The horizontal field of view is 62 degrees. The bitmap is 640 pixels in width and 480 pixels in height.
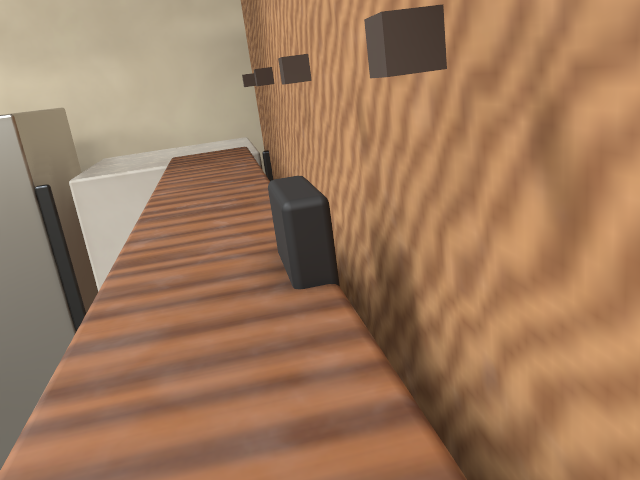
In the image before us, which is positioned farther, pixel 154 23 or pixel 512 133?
pixel 154 23

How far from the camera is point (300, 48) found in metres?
0.776

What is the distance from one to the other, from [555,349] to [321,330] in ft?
0.522

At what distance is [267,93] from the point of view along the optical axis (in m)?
1.332

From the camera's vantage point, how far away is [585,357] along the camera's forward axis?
0.234 metres

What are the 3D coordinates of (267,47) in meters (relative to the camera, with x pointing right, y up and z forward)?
(-0.114, 0.418, 1.162)

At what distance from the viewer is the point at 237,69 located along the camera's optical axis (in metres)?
2.307

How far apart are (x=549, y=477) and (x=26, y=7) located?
8.010ft

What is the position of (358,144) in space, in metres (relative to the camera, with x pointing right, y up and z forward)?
(0.040, 0.098, 0.550)

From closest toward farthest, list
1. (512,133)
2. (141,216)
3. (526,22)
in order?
(526,22), (512,133), (141,216)

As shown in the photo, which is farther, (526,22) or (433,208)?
(433,208)

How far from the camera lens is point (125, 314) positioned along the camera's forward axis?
1.453 feet

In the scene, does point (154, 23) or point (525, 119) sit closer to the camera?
point (525, 119)

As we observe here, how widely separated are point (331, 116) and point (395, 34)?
0.452 m

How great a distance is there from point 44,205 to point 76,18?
1.033 metres

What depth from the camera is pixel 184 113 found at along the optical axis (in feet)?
7.587

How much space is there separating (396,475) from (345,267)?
1.682ft

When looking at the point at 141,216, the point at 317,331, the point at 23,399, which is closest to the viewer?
the point at 317,331

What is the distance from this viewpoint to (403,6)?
366 millimetres

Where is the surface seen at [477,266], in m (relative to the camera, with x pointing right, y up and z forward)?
(0.095, -0.016, 0.325)

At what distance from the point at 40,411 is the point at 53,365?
149.2 cm

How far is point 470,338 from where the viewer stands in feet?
1.164

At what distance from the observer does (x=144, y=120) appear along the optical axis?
2289 mm
